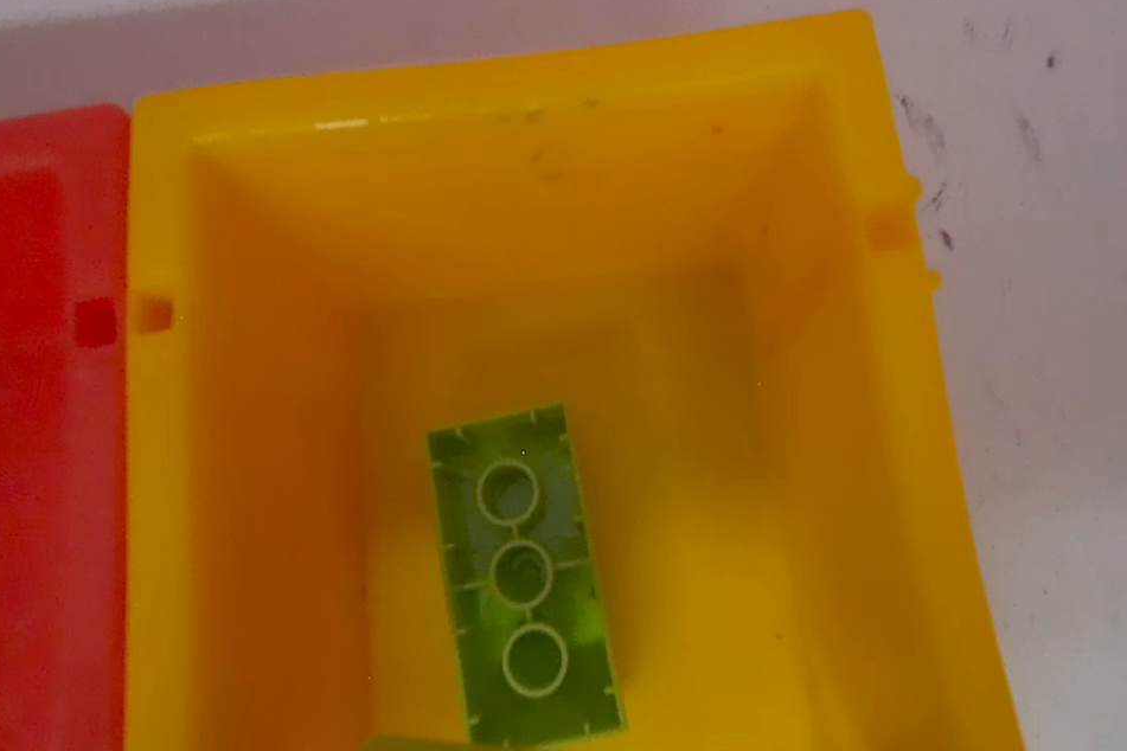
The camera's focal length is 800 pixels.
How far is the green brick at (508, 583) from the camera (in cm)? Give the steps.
True size ≈ 3.0 cm
Endpoints: (447, 596), (594, 567)
Size in the image = √((594 - 447)² + (596 - 567)²) = 150 px
Distance = focal length · true size / size in the image = 800 · 3.0 / 150 = 16.0 cm
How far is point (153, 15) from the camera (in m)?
0.22
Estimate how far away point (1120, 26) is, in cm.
21.4
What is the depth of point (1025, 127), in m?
0.21
